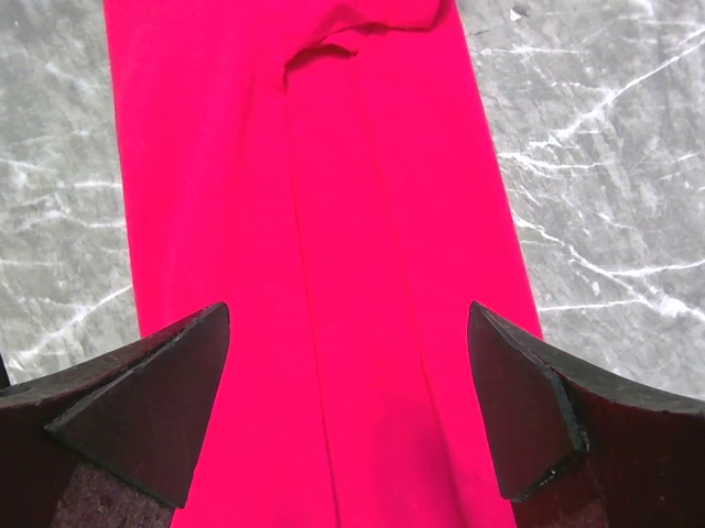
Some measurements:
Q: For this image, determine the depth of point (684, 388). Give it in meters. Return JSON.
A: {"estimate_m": 0.290}
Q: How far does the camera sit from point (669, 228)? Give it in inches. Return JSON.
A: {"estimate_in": 11.8}
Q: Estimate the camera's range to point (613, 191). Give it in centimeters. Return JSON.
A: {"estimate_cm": 30.0}
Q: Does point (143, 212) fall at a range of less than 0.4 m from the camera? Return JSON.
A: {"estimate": true}
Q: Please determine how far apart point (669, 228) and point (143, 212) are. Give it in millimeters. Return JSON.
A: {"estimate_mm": 361}
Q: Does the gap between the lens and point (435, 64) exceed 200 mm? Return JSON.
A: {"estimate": true}
